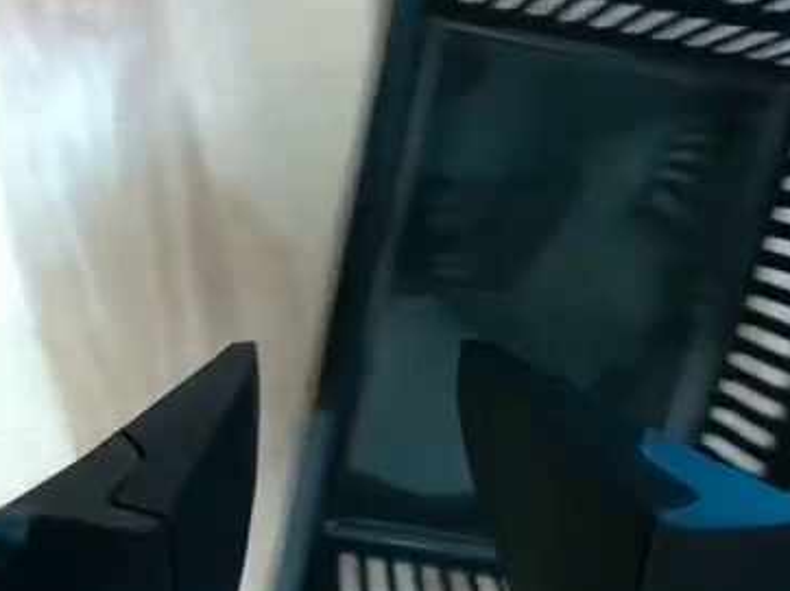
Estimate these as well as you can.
Before approaching the black basket @ (671, 199), the arm must first move 0.080 metres to the right and 0.010 metres up.
The approach-axis offset between the TCP and the black basket @ (671, 199) is 0.066 metres.
